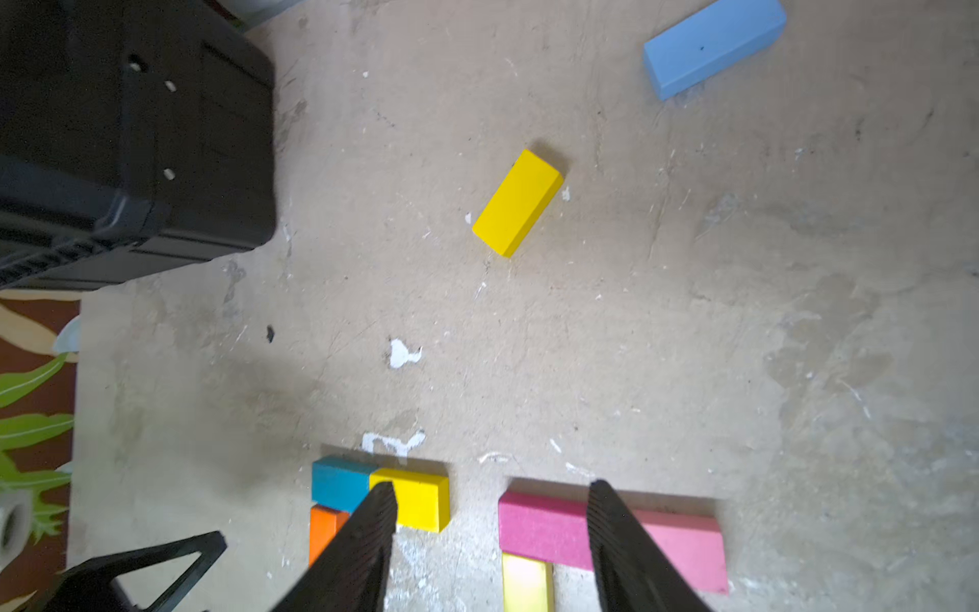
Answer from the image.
How far the fingers are from the orange block at (328, 519)?

9.6 inches

How far the fingers are from the teal block at (341, 479)?

8.6 inches

How far the fingers are from the short yellow block at (528, 577)?

6.1 inches

